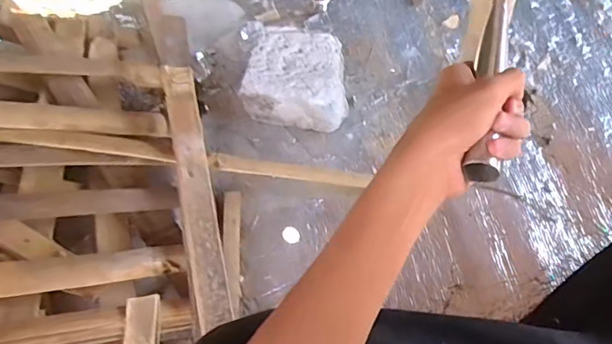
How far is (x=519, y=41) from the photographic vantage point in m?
0.681

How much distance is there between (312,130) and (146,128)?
0.681ft

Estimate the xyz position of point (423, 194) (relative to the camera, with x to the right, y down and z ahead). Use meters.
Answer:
(0.085, 0.016, 0.337)

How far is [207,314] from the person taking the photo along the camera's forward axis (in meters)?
0.553

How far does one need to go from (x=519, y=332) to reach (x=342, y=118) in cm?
36.7

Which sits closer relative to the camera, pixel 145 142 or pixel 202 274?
pixel 202 274

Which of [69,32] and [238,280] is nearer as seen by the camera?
[238,280]

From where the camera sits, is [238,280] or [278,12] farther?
[278,12]

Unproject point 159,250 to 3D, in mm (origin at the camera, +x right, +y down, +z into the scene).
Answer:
(-159, 89, 596)

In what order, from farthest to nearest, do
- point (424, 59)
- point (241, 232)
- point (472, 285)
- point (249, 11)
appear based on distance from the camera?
point (249, 11)
point (424, 59)
point (241, 232)
point (472, 285)

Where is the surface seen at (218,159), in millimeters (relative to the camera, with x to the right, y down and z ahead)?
(-100, -16, 625)

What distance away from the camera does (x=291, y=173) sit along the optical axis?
65.8 cm

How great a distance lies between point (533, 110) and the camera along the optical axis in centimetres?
64.3

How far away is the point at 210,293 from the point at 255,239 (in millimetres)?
99

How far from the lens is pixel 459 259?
58.1 cm

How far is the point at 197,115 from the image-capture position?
633 millimetres

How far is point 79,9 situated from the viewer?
68.89 inches

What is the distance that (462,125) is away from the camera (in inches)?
13.24

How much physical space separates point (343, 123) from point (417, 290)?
9.94 inches

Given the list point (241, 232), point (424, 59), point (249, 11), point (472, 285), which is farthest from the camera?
point (249, 11)

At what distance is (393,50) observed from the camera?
72.4 centimetres

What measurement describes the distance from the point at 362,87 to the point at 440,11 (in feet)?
0.599

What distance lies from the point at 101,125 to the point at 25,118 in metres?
0.075
